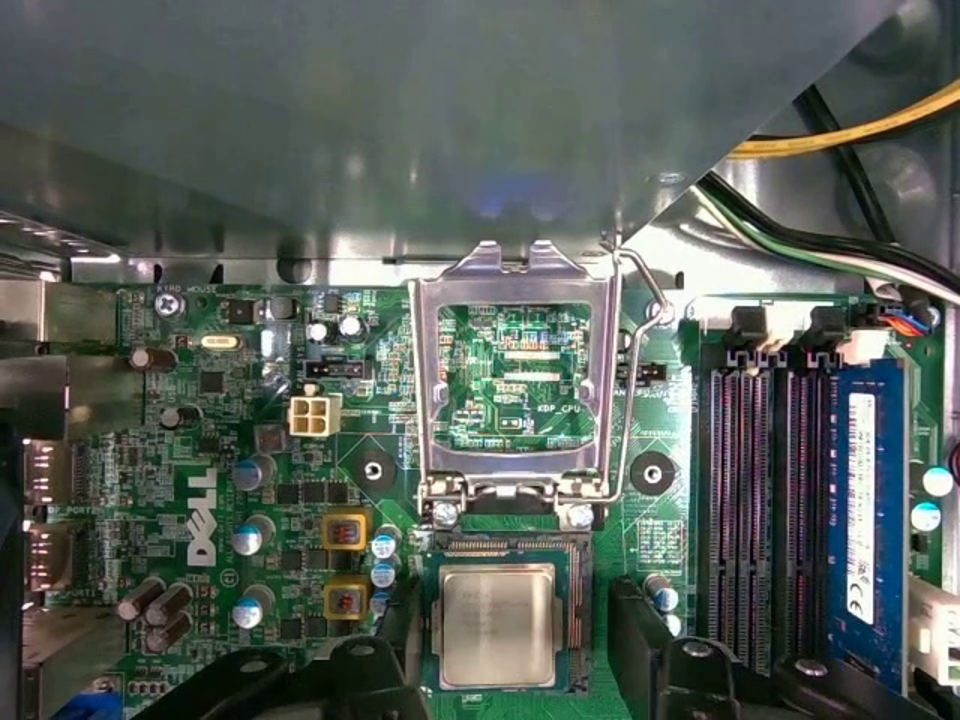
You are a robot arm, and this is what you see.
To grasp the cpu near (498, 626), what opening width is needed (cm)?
About 3.2 cm, judging by the image.
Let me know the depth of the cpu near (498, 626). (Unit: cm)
Roughly 15.4 cm.
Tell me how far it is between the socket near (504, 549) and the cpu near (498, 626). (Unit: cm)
Estimated: 2.0 cm.
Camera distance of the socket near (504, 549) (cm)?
It's about 15.5 cm away.
